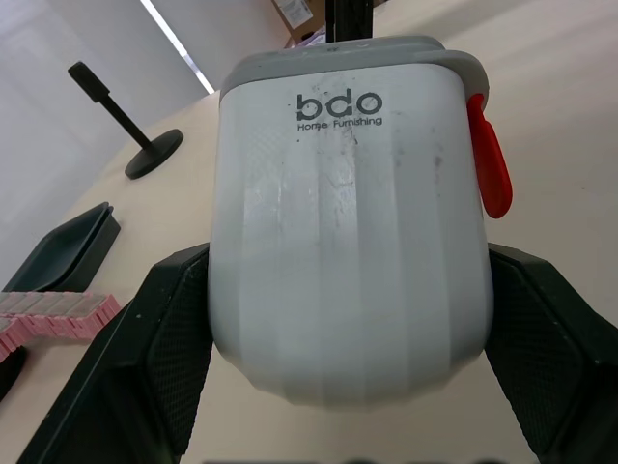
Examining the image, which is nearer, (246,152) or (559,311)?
(559,311)

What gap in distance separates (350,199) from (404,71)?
0.116 feet

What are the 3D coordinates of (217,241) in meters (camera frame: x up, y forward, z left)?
(-0.002, 0.083, 0.020)

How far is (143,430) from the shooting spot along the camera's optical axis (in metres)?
0.062

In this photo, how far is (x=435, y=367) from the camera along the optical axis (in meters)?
0.069

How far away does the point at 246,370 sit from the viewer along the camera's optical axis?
7.5 cm

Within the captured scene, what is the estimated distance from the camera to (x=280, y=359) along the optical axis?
0.236 ft

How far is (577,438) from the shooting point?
0.061 m

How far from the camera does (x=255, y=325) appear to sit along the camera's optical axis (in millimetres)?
73

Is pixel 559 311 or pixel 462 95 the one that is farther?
pixel 462 95

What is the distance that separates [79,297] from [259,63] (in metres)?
0.253

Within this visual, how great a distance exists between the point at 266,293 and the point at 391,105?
48 mm

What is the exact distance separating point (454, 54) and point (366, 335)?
69mm

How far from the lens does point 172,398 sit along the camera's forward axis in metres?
0.066

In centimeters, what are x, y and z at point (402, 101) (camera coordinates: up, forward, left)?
(2.8, 8.3, -2.0)

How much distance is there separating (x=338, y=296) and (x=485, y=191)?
0.182ft

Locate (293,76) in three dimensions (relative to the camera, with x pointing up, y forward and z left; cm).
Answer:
(3.7, 9.1, 0.4)

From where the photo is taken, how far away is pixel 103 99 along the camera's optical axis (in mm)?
518

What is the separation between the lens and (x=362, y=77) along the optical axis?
0.284ft

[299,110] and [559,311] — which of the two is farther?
[299,110]
